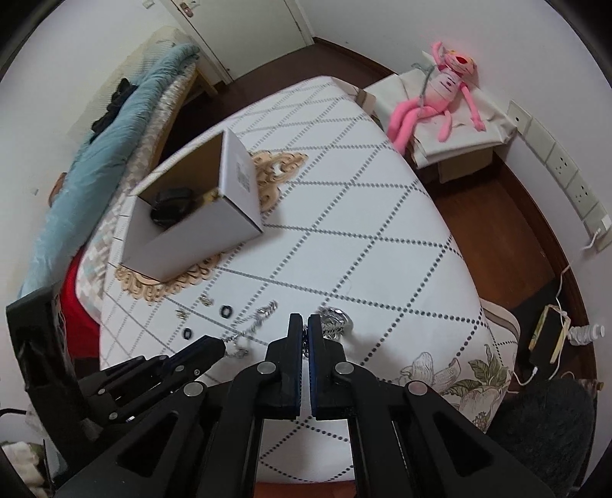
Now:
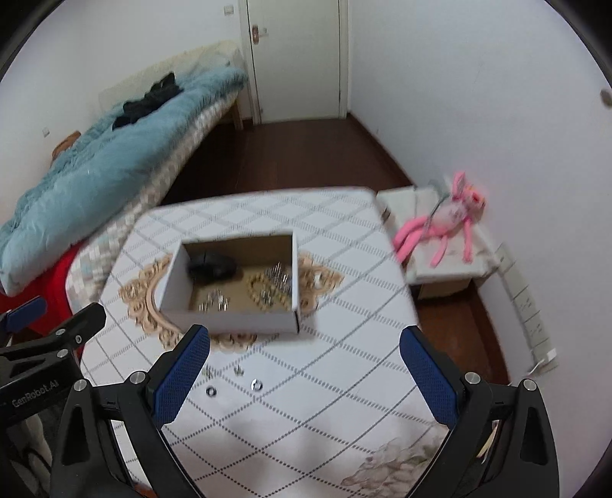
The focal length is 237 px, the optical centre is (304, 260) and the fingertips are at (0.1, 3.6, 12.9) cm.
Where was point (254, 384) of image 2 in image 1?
[222, 311]
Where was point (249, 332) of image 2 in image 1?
[212, 252]
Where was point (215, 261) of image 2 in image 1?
[169, 197]
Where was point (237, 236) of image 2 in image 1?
[178, 160]
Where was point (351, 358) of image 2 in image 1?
[334, 240]
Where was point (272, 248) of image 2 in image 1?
[216, 159]
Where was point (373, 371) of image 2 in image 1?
[368, 251]
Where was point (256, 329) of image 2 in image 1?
[214, 245]
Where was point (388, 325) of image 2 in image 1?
[374, 188]
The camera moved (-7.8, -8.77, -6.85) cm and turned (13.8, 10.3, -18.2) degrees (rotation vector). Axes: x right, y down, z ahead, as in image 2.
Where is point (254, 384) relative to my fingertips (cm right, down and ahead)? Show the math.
In image 1: (222, 311)
Lens distortion: noticeable, but triangulation still works here
With the camera's turn undone = (222, 311) rotated by (-13.8, -10.3, 18.2) degrees = (138, 341)
Parallax in x = 138 - 254 = -116 px
Pixels from centre = 138 - 304 = -166 px
Depth = (focal length * move right - pixels from centre * move ahead) / parallax = (237 * (-7.8) - (-166) * (-6.85)) / (-116) = (-1848.6 - 1137.1) / (-116) = -2985.7 / (-116) = 25.7 cm
Right of the camera: about -6.2 cm
Down from the camera: about 15.2 cm
From the fingertips = (right, down, depth) - fingertips = (-6.2, 15.2, 25.7) - (0.1, 3.6, 12.9) = (-6.3, 11.6, 12.8) cm
Between the fingers? no
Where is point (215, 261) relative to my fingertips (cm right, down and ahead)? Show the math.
In image 1: (169, 197)
Lens distortion: too large to triangulate
Depth: about 33.2 cm
Right of the camera: about -13.1 cm
Down from the camera: about 0.2 cm
From the fingertips = (right, down, depth) - fingertips = (-13.1, 0.2, 33.2) - (0.1, 3.6, 12.9) = (-13.2, -3.4, 20.3) cm
Between the fingers? no
